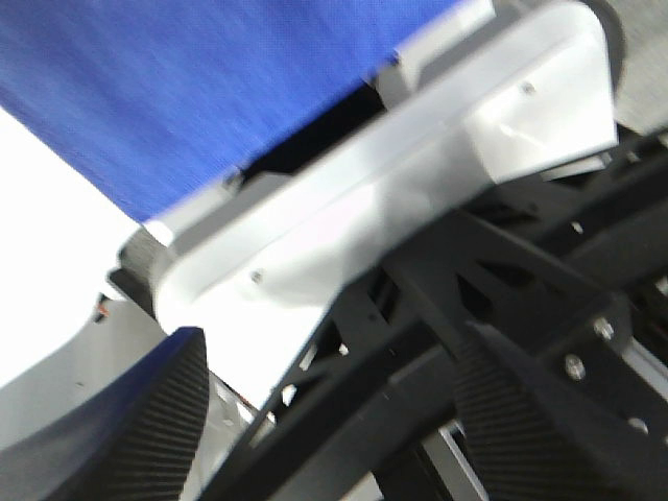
### Please report the distance between the fingertips and the grey bracket at column 397, row 209. (in inches)
Something like 14 in.

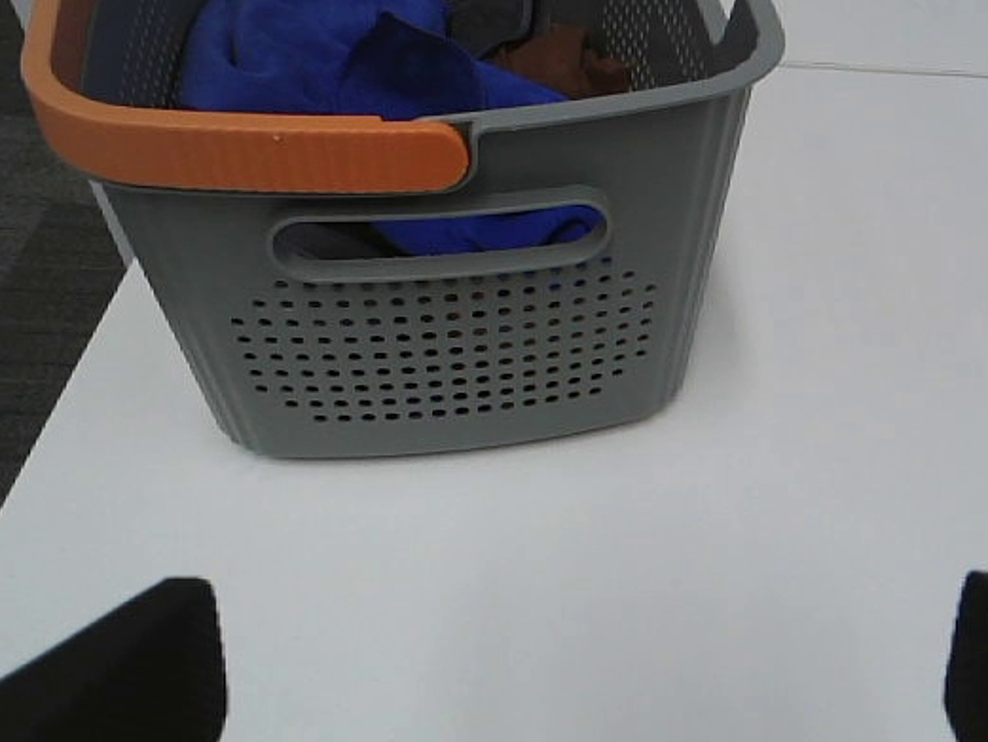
### Please report the distance between the fingertips and the towel at column 310, row 61. (in inches)
Something like 18 in.

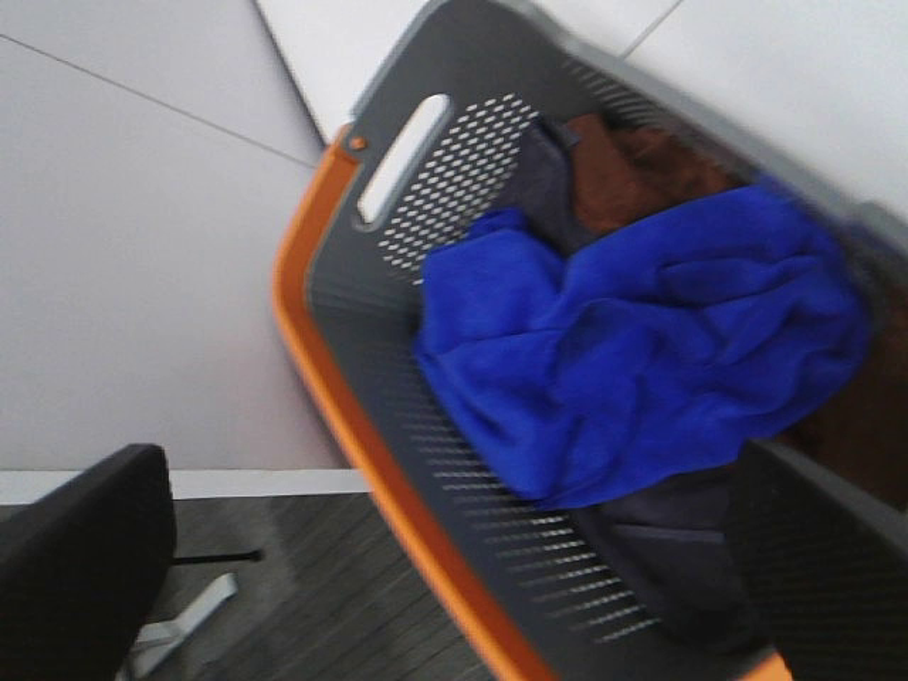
### Please report the distance between the fingertips and the grey perforated basket at column 468, row 158. (in inches)
Something like 17 in.

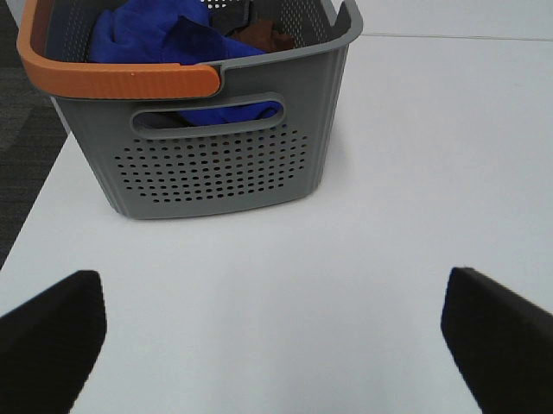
### Please report the distance between the fingertips and the orange handle at column 113, row 82. (in inches)
Something like 9 in.

